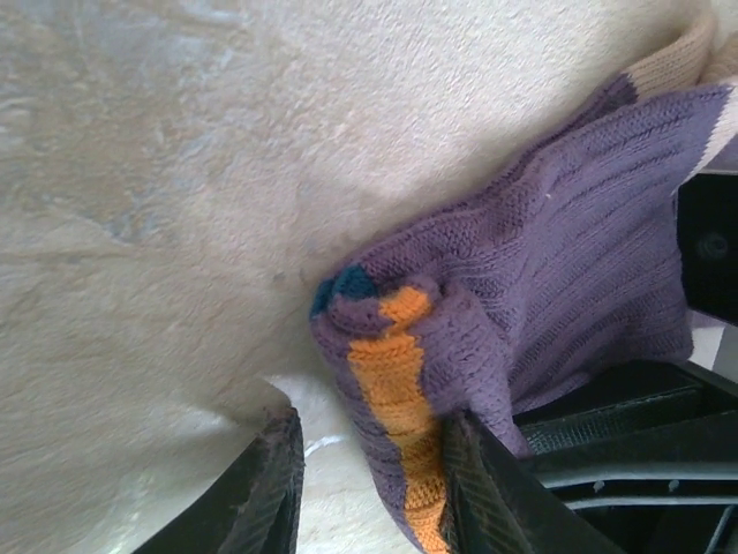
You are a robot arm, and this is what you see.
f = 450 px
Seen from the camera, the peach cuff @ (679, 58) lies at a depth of 11.2 centimetres.
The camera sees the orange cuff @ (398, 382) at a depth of 8.0 centimetres.
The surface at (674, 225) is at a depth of 12.7 centimetres.
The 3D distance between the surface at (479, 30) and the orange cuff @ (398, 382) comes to 7.0 centimetres.
